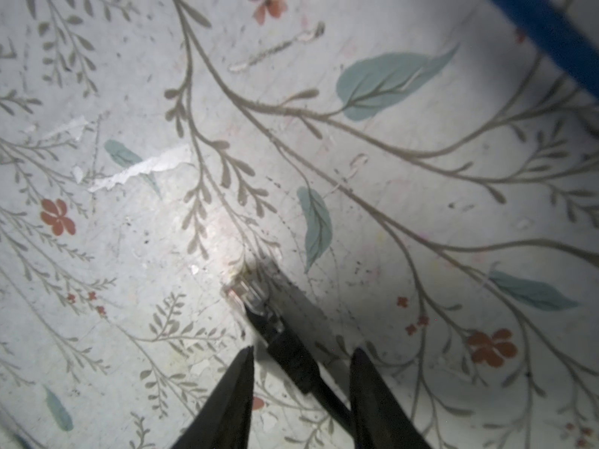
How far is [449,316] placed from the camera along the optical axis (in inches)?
3.40

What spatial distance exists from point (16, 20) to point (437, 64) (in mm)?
128

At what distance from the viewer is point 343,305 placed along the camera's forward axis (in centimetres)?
9.0

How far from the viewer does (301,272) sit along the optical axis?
0.089 metres

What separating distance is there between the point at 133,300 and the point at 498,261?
0.132m

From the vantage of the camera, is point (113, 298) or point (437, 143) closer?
point (437, 143)

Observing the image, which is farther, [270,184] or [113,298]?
[113,298]

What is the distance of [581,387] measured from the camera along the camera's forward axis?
3.45 inches

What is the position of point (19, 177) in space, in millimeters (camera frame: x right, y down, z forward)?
(-103, -16, 93)

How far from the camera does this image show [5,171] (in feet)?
0.304

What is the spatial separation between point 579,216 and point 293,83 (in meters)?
0.092

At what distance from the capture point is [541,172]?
72mm

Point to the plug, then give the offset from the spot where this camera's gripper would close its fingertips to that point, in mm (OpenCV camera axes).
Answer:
[251, 291], offset (-18, -26, -2)

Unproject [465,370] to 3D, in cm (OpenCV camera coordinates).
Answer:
(6.0, 4.9, 9.1)

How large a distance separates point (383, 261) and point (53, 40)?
0.124 meters

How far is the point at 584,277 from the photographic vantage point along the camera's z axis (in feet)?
0.255

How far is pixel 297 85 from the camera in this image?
7.3cm

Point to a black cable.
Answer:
(325, 397)
